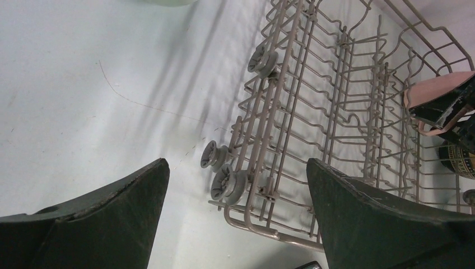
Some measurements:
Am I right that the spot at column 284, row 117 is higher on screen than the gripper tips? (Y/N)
Y
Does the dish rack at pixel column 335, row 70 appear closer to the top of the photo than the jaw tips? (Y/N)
Y
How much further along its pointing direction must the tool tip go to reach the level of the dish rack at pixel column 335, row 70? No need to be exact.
around 259 millimeters
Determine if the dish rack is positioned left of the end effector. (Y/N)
N
